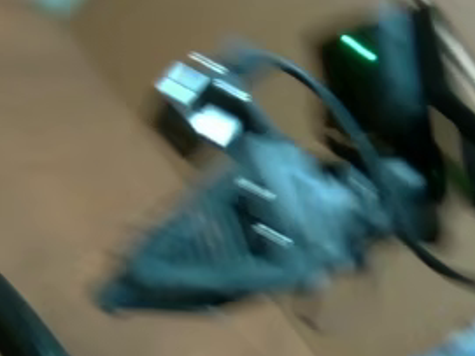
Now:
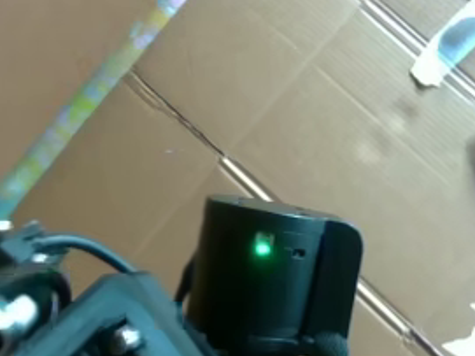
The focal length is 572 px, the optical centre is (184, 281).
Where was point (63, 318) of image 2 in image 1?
moved
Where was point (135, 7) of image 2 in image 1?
out of view
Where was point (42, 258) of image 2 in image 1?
moved
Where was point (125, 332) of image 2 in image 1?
moved
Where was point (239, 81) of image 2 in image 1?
out of view
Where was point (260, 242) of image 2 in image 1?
moved
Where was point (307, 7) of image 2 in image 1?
out of view
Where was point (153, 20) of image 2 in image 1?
out of view
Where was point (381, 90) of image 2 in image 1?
out of view
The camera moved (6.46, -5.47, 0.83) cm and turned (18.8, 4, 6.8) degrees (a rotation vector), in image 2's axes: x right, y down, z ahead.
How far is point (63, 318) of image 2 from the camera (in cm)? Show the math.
Same point in image 1: it moved, so can't triangulate
Depth ≈ 14.8 cm
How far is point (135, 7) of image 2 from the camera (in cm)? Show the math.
Same point in image 1: out of view, so can't triangulate
Depth ≈ 80.5 cm
